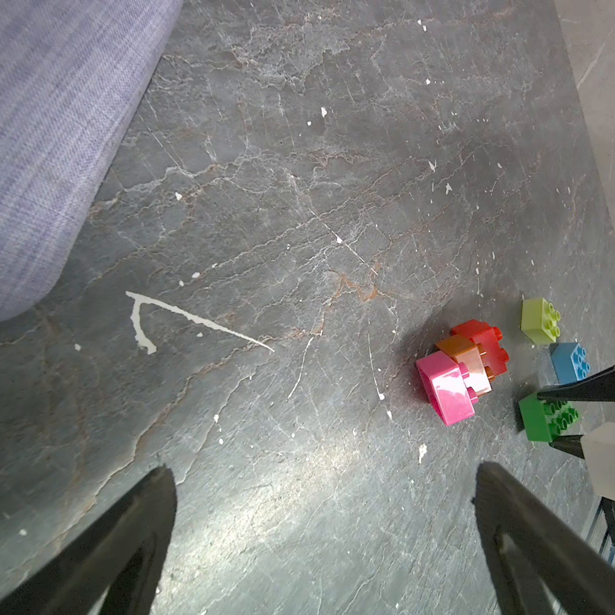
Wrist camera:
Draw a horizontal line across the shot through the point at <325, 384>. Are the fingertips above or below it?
Below

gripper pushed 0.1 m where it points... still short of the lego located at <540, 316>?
Yes

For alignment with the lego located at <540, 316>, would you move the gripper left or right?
Right

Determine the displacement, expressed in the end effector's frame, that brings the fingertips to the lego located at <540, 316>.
0.205 m right, 0.079 m down, 0.222 m forward

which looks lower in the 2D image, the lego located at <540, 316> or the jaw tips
The jaw tips

